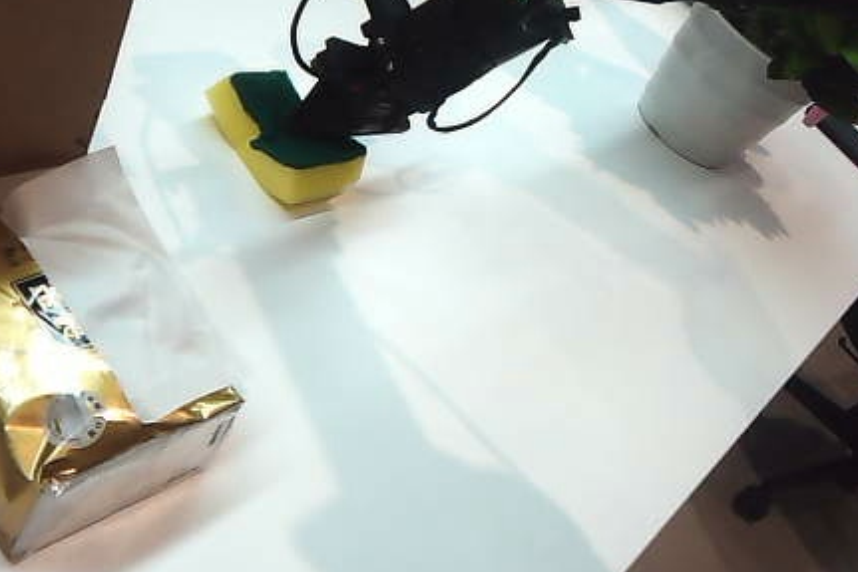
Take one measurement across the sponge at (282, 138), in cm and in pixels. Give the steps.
Real size: about 10.4 cm
Opposite edges: (221, 82), (339, 191)
Apparent size = sqrt((339 - 221)^2 + (191 - 82)^2) = 161 px
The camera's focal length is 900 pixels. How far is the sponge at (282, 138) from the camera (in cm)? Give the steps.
Depth = focal length * real size / apparent size = 900 * 10.4 / 161 = 58.1 cm
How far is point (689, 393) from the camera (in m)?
0.673
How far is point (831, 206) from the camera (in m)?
1.074
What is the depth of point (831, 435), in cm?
231.7
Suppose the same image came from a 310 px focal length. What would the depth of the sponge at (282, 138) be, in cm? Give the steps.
Depth = focal length * real size / apparent size = 310 * 10.4 / 161 = 20.0 cm
